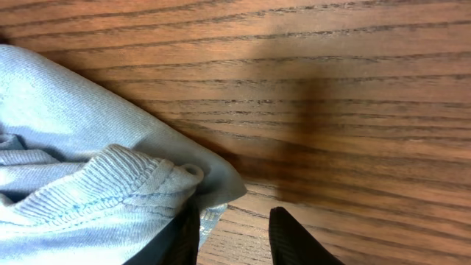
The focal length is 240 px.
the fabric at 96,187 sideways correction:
4.8 cm left
